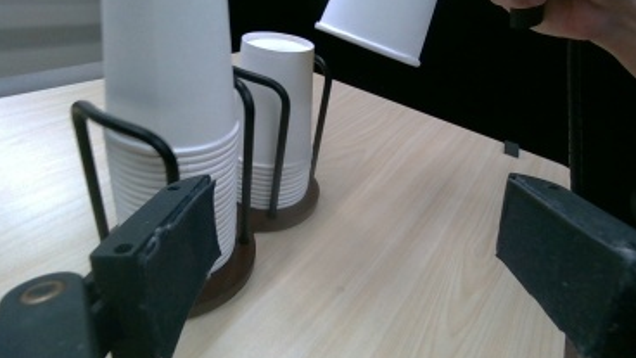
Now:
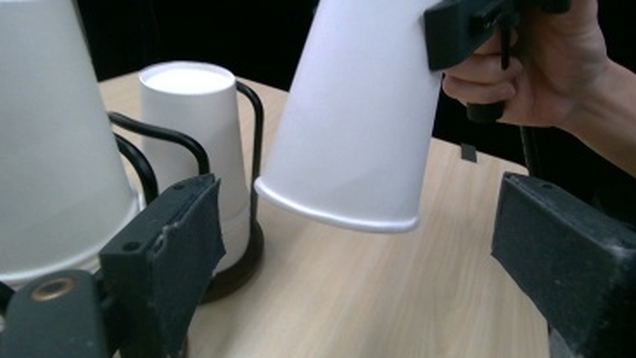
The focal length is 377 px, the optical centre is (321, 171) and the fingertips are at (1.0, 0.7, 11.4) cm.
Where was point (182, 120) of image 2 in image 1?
[272, 71]
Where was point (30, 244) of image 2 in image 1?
[179, 129]
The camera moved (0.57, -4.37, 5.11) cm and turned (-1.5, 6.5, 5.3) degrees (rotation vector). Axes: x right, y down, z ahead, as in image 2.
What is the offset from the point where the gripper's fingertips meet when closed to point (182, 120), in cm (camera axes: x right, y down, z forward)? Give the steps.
In image 1: (272, 71)
Lens distortion: small
Corrected for the turn = (272, 71) rotated by (1.5, -6.5, -5.3) degrees = (217, 65)
Shift in y = 65 - 120 = -55 px
Pixels from centre = 65 - 171 = -106 px
Depth = (focal length * move down - pixels from centre * move ahead) / shift = (377 * (-4.37) - (-106) * 5.11) / (-55) = (-1647.49 - (-541.66)) / (-55) = -1105.83 / (-55) = 20.1 cm
Right of the camera = (x - centre x) * depth / focal length = (182 - 321) * 20.1 / 377 = -7.4 cm
Down from the camera = (y - centre y) * depth / focal length = (120 - 171) * 20.1 / 377 = -2.7 cm
From the fingertips = (right, down, depth) - fingertips = (-7.4, -2.7, 20.1) - (1.0, 0.7, 11.4) = (-8.4, -3.4, 8.7) cm
Would the fingertips close on that exact spot? no
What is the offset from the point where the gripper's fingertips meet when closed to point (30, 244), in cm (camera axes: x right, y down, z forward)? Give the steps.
In image 1: (179, 129)
Lens distortion: small
Corrected for the turn = (179, 129) rotated by (1.5, -6.5, -5.3) degrees = (123, 133)
Shift in y = 133 - 244 = -111 px
Pixels from centre = 133 - 171 = -38 px
Depth = (focal length * move down - pixels from centre * move ahead) / shift = (377 * (-4.37) - (-38) * 5.11) / (-111) = (-1647.49 - (-194.18)) / (-111) = -1453.31 / (-111) = 13.1 cm
Right of the camera ≈ -10.3 cm
Down from the camera ≈ 2.6 cm
From the fingertips = (right, down, depth) - fingertips = (-10.3, 2.6, 13.1) - (1.0, 0.7, 11.4) = (-11.3, 1.9, 1.7) cm
Would the fingertips close on that exact spot? no
